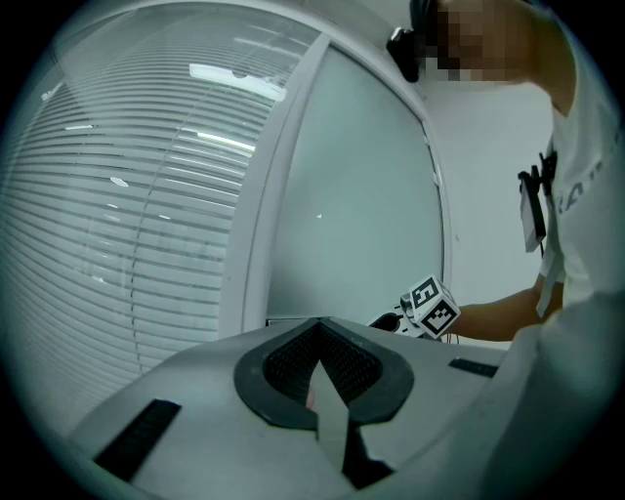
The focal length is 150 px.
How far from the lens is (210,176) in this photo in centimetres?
18.7

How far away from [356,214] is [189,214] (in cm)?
35.7

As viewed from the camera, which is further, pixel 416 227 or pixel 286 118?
pixel 416 227

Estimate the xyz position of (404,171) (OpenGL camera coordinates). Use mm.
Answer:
(392, 334, -536)

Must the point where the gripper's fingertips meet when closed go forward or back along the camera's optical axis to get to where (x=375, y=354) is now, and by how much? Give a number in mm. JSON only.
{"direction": "back", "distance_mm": 51}

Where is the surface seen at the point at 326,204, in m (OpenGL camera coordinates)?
(0.029, 0.101, -0.329)

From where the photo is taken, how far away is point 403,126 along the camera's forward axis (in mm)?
620

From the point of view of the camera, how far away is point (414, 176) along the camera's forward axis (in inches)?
23.00

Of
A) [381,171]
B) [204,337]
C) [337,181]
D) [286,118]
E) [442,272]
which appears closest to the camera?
[204,337]

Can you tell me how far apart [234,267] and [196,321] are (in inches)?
4.09

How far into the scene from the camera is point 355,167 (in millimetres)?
387

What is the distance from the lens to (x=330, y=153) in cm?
34.5

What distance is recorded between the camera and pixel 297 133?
0.818 feet

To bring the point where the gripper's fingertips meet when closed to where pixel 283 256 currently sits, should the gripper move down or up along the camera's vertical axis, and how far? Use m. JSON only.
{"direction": "up", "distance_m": 0.039}

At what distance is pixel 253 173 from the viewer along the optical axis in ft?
0.693

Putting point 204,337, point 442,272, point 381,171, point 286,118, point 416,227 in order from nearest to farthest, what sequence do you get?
1. point 204,337
2. point 286,118
3. point 381,171
4. point 416,227
5. point 442,272

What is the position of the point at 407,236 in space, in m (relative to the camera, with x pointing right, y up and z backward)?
(0.353, 0.045, -0.501)

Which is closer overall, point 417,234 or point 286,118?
point 286,118

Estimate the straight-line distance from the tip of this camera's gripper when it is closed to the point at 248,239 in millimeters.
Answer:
156

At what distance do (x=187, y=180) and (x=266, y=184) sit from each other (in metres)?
0.124

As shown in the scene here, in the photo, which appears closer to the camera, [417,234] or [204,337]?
[204,337]

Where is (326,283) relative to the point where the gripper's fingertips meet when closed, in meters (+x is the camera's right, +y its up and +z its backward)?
(0.020, -0.025, -0.211)

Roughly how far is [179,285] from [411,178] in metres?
0.840

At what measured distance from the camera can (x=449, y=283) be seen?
655 mm

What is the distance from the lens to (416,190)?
1.885 feet

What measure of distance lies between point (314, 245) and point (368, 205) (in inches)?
8.45
